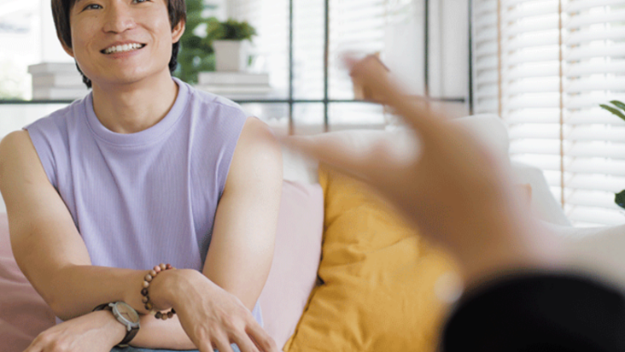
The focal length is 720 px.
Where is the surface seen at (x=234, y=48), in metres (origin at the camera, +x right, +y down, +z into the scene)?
(-0.28, -0.45, 2.56)

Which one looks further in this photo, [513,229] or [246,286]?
[246,286]

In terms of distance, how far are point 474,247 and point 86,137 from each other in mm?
1245

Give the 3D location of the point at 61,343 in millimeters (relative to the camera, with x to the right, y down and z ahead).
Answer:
(-359, 240, 1048)

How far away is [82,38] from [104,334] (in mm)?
592

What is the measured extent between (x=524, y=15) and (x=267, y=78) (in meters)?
0.96

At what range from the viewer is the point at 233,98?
8.50 ft

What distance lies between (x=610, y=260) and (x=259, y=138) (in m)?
0.73

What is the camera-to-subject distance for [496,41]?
9.28 ft

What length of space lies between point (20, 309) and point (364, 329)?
71cm

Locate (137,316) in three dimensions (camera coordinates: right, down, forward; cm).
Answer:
(-28, 22, 115)

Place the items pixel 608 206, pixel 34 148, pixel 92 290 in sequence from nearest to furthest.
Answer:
pixel 92 290
pixel 34 148
pixel 608 206

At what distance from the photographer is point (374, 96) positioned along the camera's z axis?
27 centimetres

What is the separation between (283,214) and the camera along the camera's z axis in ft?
5.56

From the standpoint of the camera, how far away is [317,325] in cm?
160

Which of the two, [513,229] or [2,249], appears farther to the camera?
[2,249]

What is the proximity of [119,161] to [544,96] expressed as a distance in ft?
5.61

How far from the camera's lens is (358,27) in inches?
124

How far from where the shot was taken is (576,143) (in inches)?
95.5

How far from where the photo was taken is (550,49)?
254 cm

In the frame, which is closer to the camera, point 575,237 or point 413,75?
point 413,75

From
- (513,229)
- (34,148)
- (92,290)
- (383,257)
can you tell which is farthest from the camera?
(383,257)

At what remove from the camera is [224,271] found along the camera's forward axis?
1202 mm
